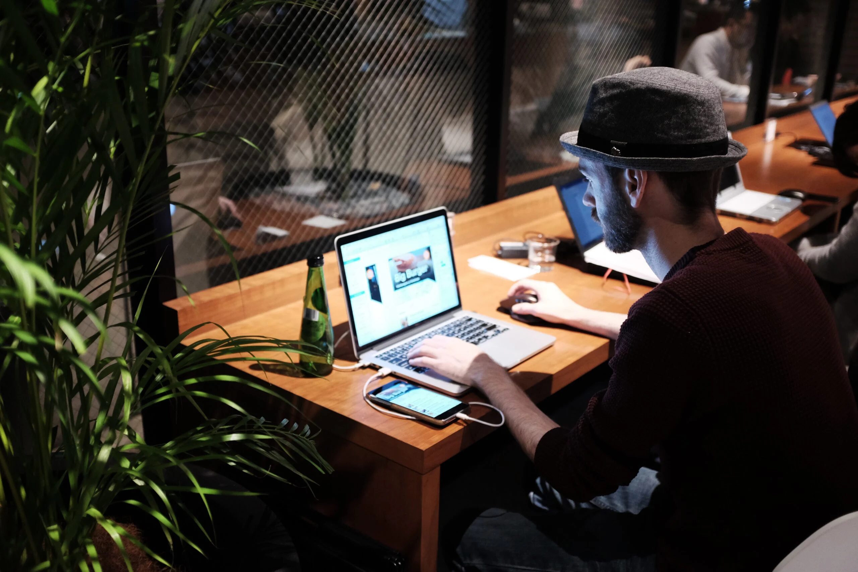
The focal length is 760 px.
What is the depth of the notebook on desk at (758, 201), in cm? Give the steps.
Opposite edges: (719, 186), (801, 203)
True size ≈ 33.5 cm
Apparent size = √((801 − 719)² + (203 − 186)²) = 84 px
Distance = focal length × true size / apparent size = 760 × 33.5 / 84 = 303.1 cm
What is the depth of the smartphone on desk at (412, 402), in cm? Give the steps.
Opposite edges: (382, 385), (467, 414)
True size ≈ 17.6 cm
Apparent size = √((467 − 382)² + (414 − 385)²) = 90 px
Distance = focal length × true size / apparent size = 760 × 17.6 / 90 = 148.6 cm
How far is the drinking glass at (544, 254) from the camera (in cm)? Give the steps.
Opposite edges: (541, 233), (541, 271)
True size ≈ 12.0 cm
Apparent size = 271 − 233 = 38 px
Distance = focal length × true size / apparent size = 760 × 12.0 / 38 = 240.0 cm
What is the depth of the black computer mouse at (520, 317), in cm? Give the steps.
Opposite edges: (500, 302), (546, 322)
True size ≈ 13.1 cm
Apparent size = √((546 − 500)² + (322 − 302)²) = 50 px
Distance = focal length × true size / apparent size = 760 × 13.1 / 50 = 199.1 cm
